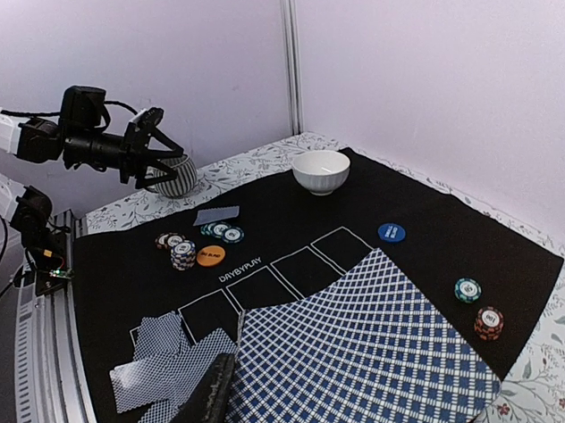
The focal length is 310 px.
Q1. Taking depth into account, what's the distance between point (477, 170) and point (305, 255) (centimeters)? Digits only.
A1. 40.6

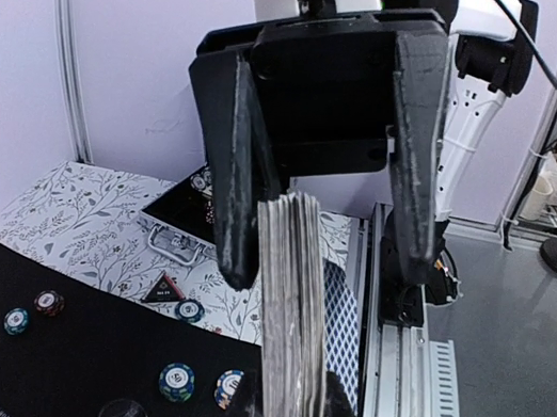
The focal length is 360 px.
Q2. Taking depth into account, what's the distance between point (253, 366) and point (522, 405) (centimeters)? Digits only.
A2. 37.5

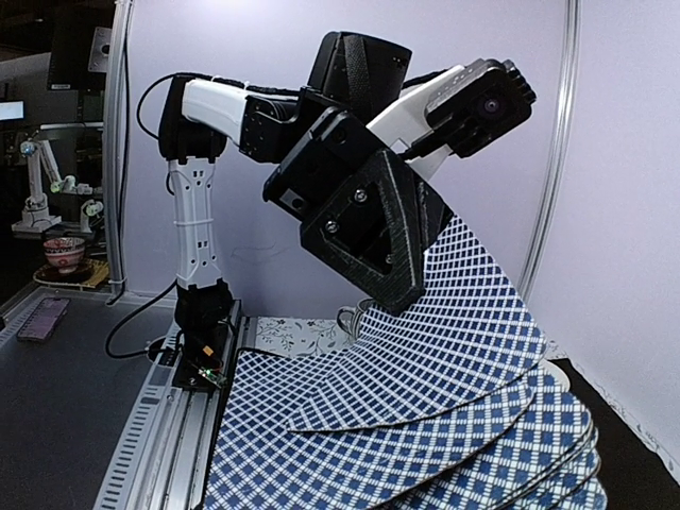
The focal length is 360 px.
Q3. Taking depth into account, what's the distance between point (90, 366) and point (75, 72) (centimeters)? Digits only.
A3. 65.4

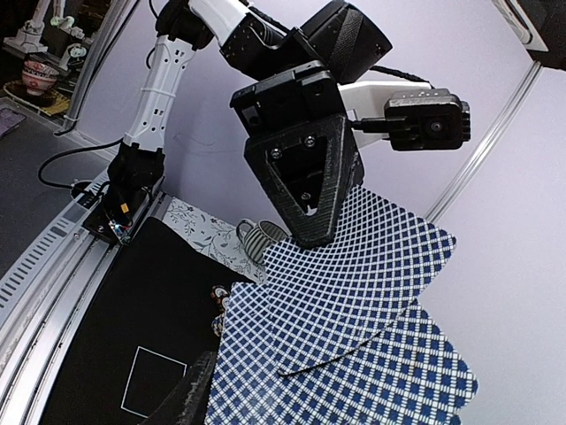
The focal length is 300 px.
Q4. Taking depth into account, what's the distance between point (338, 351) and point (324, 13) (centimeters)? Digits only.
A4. 25.7

